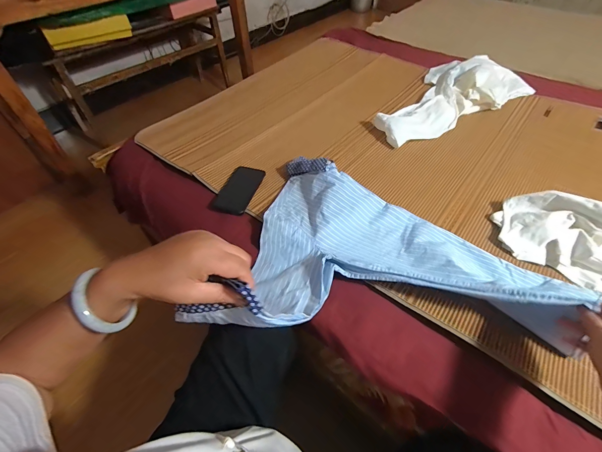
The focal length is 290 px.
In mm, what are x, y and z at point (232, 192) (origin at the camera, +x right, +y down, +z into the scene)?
(-167, -81, 709)

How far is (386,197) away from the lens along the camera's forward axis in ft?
2.396

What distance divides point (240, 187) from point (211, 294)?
17.51 inches

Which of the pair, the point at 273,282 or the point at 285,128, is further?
the point at 285,128

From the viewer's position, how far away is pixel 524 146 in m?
0.874

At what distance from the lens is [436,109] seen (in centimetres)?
92.4

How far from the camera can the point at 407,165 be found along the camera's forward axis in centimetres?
79.8

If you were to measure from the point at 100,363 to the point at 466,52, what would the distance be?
191.9 centimetres

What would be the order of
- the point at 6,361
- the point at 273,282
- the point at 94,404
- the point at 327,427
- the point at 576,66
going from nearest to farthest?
the point at 6,361 → the point at 273,282 → the point at 327,427 → the point at 94,404 → the point at 576,66

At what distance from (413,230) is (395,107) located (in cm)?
57.7

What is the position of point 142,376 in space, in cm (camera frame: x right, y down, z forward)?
(-47.1, 44.7, 86.9)

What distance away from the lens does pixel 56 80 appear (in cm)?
153.1

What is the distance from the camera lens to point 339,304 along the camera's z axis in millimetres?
540

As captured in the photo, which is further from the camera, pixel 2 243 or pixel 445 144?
pixel 2 243

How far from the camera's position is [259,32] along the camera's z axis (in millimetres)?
2480

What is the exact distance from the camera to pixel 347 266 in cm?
53.5

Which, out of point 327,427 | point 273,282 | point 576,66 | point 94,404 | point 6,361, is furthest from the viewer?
point 576,66

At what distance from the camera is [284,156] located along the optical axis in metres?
0.839

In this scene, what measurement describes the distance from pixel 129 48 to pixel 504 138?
6.339 feet

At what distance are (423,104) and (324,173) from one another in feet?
1.708

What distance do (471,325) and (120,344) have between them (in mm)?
945

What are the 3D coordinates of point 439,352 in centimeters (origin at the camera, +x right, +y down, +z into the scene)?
(22.8, 20.9, 48.2)
